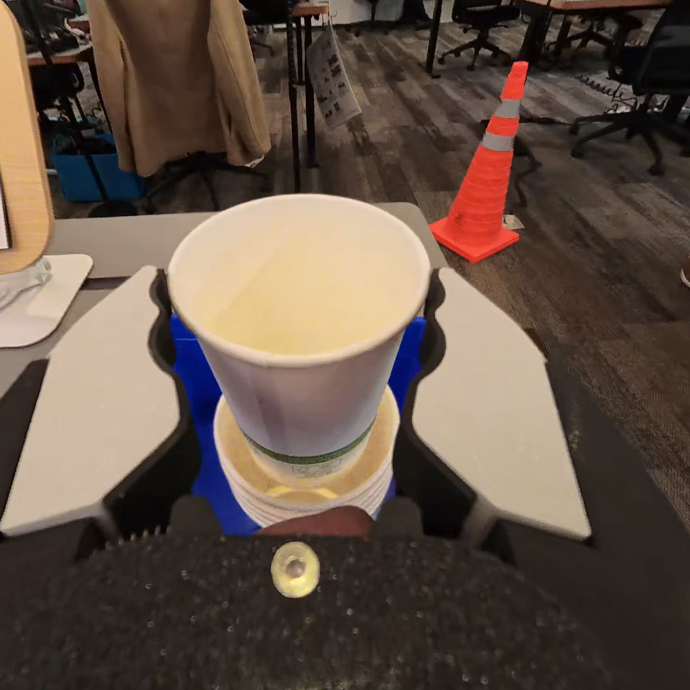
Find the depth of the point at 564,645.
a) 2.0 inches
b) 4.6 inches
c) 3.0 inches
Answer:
a
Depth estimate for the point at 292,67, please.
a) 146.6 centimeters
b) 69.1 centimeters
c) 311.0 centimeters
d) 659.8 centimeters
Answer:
a
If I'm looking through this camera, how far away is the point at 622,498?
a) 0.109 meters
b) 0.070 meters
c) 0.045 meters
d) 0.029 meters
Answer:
b
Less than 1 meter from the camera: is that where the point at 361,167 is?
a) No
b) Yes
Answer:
a
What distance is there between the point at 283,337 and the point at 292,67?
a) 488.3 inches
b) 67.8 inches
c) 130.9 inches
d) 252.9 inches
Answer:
b
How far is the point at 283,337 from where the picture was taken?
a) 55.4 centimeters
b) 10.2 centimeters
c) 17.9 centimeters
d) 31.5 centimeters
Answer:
c
